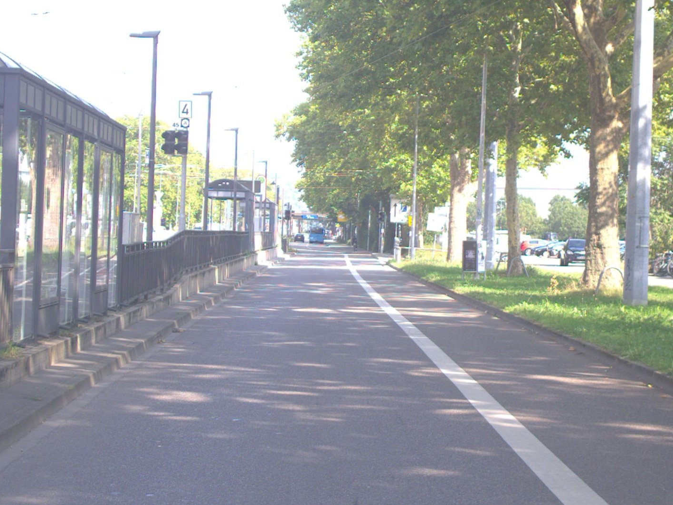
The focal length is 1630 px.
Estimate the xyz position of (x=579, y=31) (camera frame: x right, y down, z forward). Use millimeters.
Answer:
(6251, -5661, 41964)

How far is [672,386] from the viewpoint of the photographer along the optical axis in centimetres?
1608

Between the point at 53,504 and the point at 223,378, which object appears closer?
the point at 53,504

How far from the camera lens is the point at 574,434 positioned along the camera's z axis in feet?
40.3

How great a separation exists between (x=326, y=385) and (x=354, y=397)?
85 cm

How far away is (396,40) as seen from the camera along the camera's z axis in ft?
170

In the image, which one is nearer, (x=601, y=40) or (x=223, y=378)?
(x=223, y=378)

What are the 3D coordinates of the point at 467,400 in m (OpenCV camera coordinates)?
(1.17, 1.32, 14.64)

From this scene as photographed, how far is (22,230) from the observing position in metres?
14.7

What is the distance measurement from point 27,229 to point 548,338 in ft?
33.8

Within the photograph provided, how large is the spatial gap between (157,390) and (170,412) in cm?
178

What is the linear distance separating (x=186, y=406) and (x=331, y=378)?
119 inches

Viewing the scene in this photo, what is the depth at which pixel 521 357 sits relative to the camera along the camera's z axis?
1942 cm

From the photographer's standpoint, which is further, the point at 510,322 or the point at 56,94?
the point at 510,322

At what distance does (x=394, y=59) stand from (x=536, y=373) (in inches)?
1393

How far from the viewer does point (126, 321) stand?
21141 mm

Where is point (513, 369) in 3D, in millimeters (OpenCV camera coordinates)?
(1947, 1277, 17967)

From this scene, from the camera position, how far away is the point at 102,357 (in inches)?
676

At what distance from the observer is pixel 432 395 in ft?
49.3

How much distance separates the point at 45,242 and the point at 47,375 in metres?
1.68

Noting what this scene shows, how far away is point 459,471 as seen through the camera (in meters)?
10.3

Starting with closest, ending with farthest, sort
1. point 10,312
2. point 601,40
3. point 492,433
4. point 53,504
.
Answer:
point 53,504 → point 492,433 → point 10,312 → point 601,40

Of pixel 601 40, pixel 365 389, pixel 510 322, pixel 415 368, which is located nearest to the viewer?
pixel 365 389
